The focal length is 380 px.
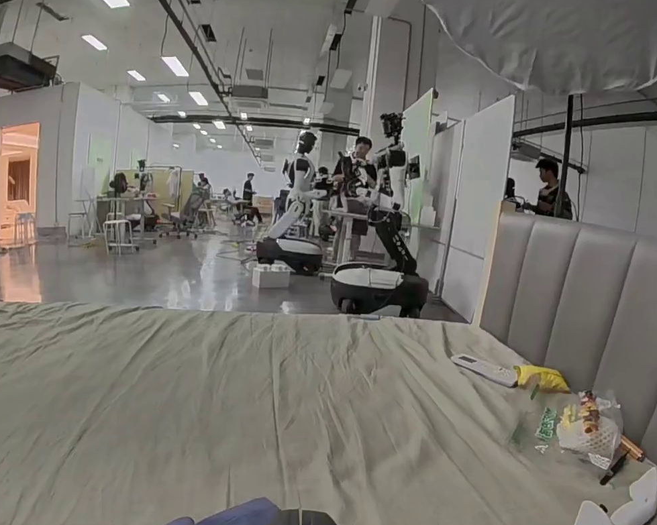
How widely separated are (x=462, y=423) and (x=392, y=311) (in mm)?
2201

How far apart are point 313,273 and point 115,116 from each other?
584.0cm

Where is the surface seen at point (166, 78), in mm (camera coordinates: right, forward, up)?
(-3112, 6846, 3885)

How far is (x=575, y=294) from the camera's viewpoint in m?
0.702

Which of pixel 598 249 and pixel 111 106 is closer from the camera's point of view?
pixel 598 249

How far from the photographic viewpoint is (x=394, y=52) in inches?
226.96

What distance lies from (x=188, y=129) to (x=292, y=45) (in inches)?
105.64

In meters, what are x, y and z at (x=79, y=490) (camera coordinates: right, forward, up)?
(-0.257, 0.282, -0.219)

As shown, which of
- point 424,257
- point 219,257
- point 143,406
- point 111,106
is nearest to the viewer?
point 143,406

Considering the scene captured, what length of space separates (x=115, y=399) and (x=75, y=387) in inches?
3.29

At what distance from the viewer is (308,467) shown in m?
0.389

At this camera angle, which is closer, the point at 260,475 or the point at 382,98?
the point at 260,475

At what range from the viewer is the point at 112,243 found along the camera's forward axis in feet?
16.240

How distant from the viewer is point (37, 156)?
5.700 m

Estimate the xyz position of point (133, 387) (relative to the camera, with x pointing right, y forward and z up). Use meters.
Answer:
(-0.300, 0.510, -0.182)

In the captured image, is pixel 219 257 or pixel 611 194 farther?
pixel 611 194

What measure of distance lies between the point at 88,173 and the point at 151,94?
207.4 centimetres

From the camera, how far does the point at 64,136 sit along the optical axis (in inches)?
226.36

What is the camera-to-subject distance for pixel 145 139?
22.528ft

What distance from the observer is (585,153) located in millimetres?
6911

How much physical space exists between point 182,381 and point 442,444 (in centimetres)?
40.9

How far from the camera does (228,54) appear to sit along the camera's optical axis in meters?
7.127

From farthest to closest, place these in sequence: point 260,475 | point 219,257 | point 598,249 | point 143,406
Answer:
point 219,257 → point 598,249 → point 143,406 → point 260,475
